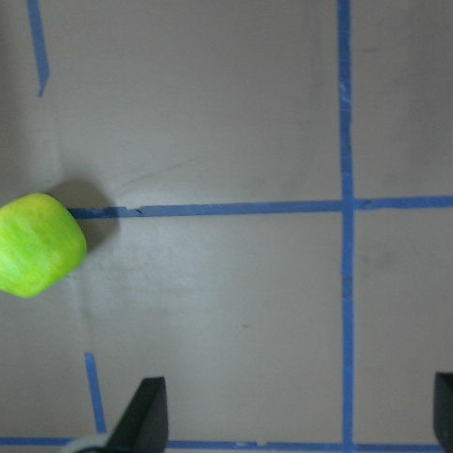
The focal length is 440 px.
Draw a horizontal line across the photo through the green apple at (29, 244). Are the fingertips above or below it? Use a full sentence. The fingertips appear below the green apple at (29, 244) in the photo.
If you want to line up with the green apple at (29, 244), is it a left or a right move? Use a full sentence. The side of the gripper that the green apple at (29, 244) is on is the left.
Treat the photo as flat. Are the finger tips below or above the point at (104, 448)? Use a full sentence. The finger tips appear above the point at (104, 448) in the photo.
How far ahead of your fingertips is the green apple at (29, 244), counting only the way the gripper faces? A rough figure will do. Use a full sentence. Measured along the approach axis, the fingertips are short of the green apple at (29, 244) by 0.17 m.
